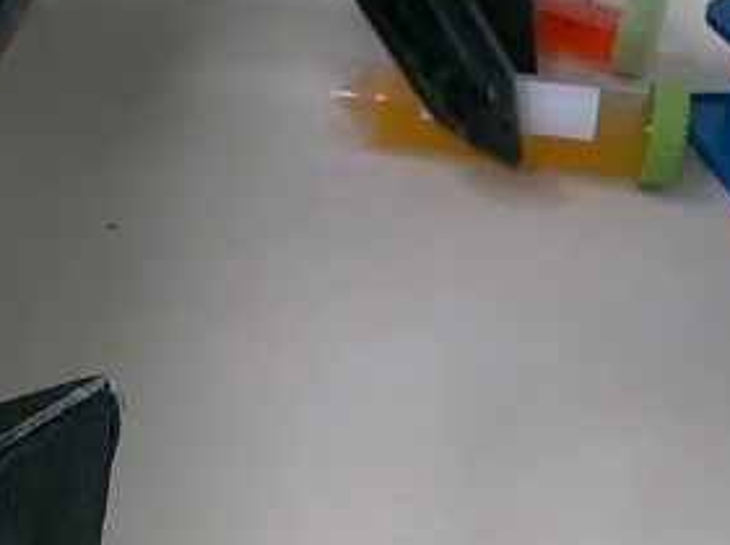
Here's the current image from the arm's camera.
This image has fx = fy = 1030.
The distance between the lens and pixel (305, 297) is 28.6 centimetres.
The camera sees pixel (349, 102) at a depth of 35.5 centimetres.
Pixel (266, 395) and pixel (3, 450) sit about 17.9 centimetres from each other.
From the lens, pixel (715, 219) is about 33.4 centimetres away.
